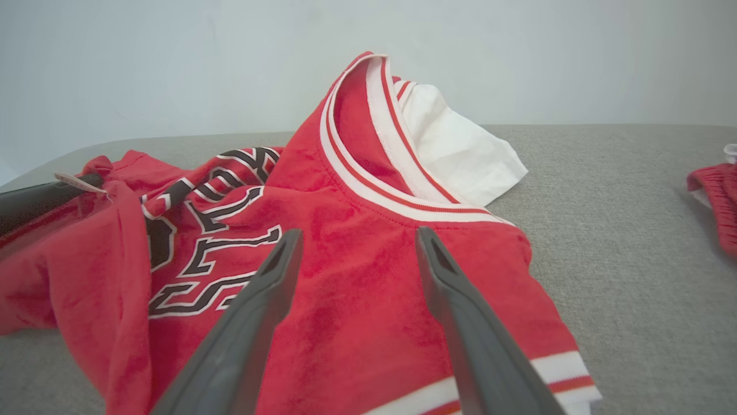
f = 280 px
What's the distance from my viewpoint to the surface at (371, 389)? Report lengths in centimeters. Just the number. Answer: 11.0
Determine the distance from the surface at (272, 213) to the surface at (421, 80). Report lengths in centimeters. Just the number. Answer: 39.4
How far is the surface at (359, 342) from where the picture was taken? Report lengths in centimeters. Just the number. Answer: 12.4
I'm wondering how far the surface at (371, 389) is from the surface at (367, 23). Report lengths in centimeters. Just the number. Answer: 49.2
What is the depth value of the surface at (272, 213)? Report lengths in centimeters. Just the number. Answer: 17.5
